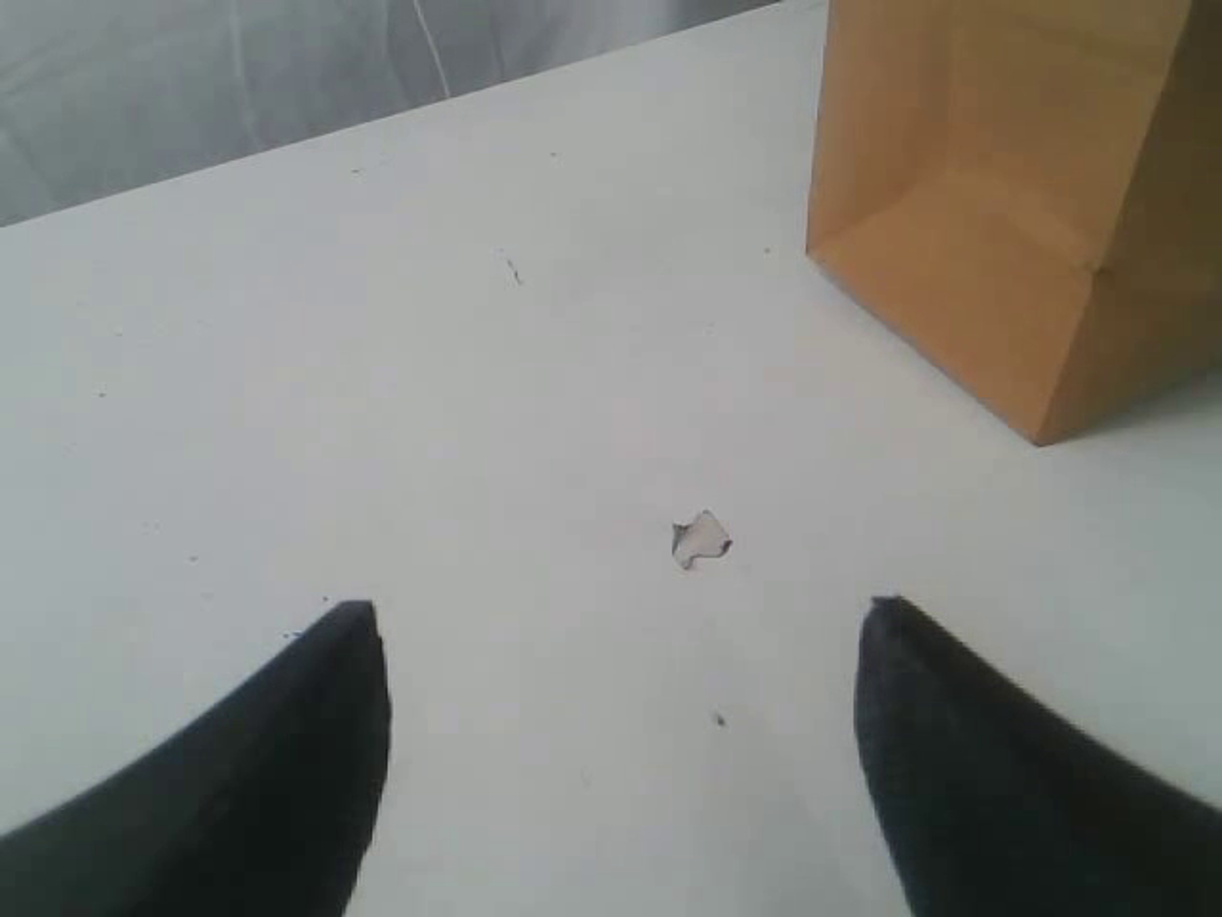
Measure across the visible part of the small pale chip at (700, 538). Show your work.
Physical size ≈ 2.0 cm
Edge pixels: (672, 551), (725, 528)
Size in the image = √((725 - 672)² + (551 - 528)²) = 58 px
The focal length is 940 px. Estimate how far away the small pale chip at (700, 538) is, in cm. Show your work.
Depth = focal length × physical size / size in the image = 940 × 2.0 / 58 = 32.4 cm
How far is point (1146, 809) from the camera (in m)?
0.073
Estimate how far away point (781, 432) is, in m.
0.361
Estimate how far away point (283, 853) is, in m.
0.087
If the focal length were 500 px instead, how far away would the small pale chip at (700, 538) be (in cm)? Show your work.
Depth = focal length × physical size / size in the image = 500 × 2.0 / 58 = 17.2 cm
